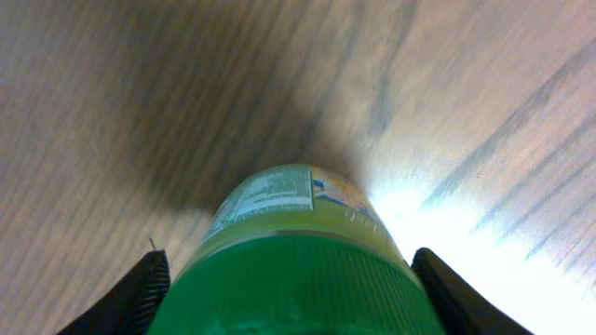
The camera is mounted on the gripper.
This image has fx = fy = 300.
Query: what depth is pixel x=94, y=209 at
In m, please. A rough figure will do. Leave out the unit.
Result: 0.13
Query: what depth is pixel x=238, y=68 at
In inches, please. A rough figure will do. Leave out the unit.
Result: 5
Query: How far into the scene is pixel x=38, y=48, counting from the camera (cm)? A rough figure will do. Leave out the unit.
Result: 11
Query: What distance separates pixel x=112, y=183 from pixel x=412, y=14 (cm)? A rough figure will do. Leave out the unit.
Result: 14
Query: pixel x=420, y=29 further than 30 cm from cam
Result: Nope
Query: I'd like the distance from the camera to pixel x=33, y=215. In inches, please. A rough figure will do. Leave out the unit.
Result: 5
